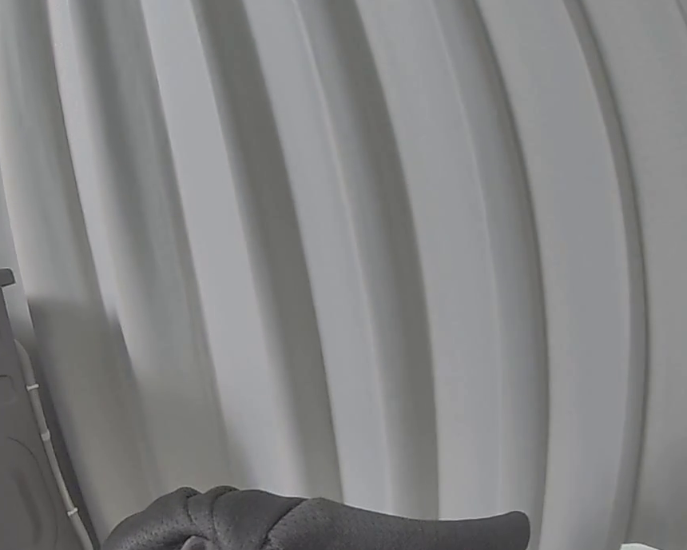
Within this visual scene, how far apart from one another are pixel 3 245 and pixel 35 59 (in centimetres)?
42.7

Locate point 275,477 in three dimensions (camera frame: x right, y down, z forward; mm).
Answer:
(-110, 372, 705)

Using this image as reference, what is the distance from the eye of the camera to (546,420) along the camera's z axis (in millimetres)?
707

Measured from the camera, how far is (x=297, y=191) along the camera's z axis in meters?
0.699

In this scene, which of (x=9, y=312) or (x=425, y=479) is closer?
(x=9, y=312)

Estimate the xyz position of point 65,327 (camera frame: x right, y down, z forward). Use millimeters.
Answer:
(-543, 98, 693)

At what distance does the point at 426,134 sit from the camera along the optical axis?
67.7 cm

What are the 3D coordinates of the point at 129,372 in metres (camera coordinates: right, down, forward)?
(-0.397, 0.182, 0.693)

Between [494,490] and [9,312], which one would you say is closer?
[9,312]

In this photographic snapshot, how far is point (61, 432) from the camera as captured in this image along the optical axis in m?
0.657

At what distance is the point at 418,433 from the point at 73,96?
2.977ft

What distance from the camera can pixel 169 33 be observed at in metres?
0.663

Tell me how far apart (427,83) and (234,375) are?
0.599 m

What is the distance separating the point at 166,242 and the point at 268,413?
364mm

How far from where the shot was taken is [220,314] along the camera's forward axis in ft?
2.382

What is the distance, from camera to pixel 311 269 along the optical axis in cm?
71.6

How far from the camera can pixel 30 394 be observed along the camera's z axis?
549 millimetres

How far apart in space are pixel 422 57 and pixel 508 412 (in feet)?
1.896

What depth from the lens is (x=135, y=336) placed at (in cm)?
67.2

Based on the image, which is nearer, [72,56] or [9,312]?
[9,312]

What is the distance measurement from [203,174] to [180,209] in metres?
0.101
